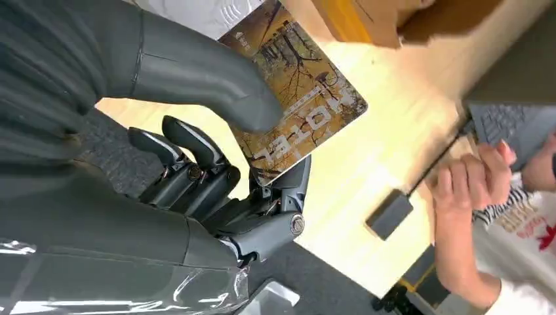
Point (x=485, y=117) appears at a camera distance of 41.8 cm.
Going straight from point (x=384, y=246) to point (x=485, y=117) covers 25.1 cm.
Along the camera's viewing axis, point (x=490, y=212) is 77.3 cm out.
